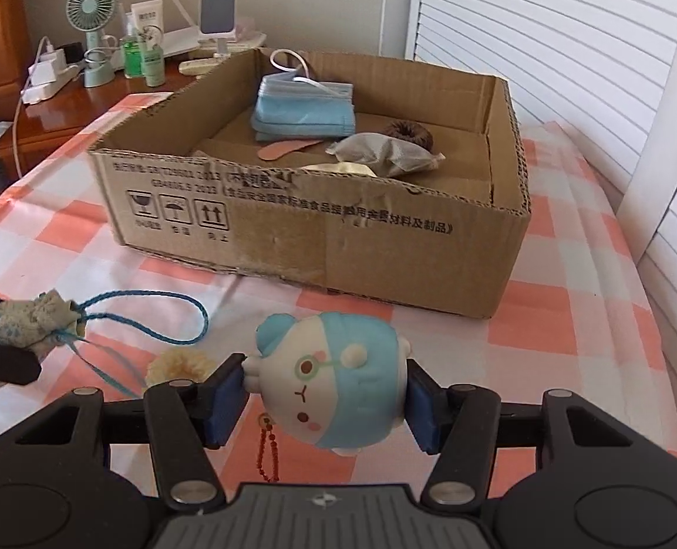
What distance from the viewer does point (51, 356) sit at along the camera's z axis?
21.2 centimetres

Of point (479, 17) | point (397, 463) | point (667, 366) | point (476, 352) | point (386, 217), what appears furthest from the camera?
point (479, 17)

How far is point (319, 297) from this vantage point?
255mm

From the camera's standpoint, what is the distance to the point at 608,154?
0.396m

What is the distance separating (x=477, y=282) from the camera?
0.219 m

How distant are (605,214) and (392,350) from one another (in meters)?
0.316

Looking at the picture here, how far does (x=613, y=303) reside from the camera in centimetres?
25.2

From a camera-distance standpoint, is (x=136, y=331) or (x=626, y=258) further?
(x=626, y=258)

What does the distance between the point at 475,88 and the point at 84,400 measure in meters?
0.406

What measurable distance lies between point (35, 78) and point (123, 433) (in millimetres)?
859

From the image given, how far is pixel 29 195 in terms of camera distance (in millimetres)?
320

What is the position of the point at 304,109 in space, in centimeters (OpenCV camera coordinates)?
(-2.8, -13.7, 34.6)

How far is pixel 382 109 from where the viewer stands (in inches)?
16.27

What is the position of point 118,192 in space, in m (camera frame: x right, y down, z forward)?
(-0.134, -0.049, 0.239)

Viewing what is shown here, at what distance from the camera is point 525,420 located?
0.276 ft

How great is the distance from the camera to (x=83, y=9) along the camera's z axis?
0.597 m

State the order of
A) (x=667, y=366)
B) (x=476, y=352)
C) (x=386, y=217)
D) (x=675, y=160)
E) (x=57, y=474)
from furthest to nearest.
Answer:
(x=667, y=366) > (x=675, y=160) > (x=476, y=352) > (x=386, y=217) > (x=57, y=474)

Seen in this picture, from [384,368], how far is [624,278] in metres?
0.253

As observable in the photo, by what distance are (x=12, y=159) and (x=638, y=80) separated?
849 millimetres

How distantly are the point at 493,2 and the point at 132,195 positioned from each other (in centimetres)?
61.1

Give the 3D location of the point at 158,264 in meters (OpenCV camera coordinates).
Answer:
(-0.118, -0.006, 0.271)

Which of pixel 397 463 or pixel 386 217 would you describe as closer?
pixel 397 463

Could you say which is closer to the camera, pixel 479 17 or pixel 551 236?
pixel 551 236
